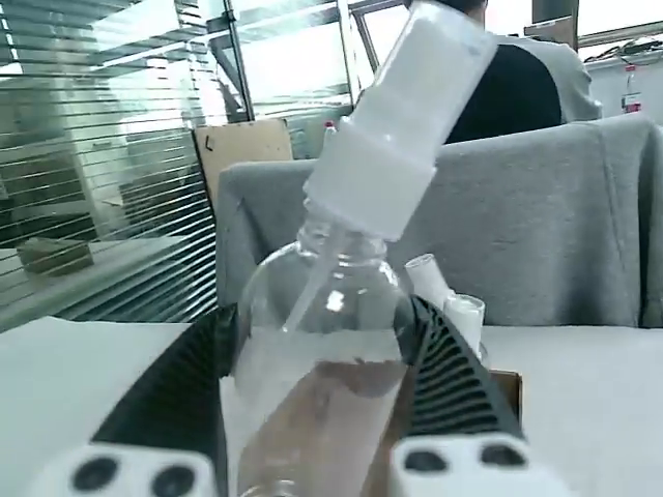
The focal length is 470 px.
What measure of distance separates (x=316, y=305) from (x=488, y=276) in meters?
0.40

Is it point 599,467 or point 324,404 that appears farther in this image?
point 599,467

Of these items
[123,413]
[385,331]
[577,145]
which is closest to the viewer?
[123,413]

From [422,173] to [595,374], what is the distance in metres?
0.36

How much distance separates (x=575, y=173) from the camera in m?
0.43

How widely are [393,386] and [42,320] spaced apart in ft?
2.79

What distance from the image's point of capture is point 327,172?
0.10 m

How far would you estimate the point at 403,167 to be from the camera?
0.313 ft

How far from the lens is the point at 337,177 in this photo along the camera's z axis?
0.10 m

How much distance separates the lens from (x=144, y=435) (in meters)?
0.08

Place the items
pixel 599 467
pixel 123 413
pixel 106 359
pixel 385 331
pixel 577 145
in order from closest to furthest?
pixel 123 413 < pixel 385 331 < pixel 599 467 < pixel 577 145 < pixel 106 359

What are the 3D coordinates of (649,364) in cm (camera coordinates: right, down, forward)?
(25.6, 9.8, 37.2)

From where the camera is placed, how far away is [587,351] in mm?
404

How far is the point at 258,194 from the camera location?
1.818 ft

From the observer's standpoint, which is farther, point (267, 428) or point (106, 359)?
point (106, 359)

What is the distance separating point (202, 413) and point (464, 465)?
0.152 ft

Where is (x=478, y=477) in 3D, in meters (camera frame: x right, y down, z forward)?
(0.023, 0.036, 0.072)

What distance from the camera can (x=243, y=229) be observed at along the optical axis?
1.844 feet

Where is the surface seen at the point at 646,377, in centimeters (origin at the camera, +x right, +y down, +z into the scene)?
(24.4, 10.3, 35.7)

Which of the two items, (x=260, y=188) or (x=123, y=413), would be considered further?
(x=260, y=188)

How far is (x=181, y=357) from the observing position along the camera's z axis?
10.1 centimetres

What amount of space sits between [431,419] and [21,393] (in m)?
0.60

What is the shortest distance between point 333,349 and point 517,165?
386mm
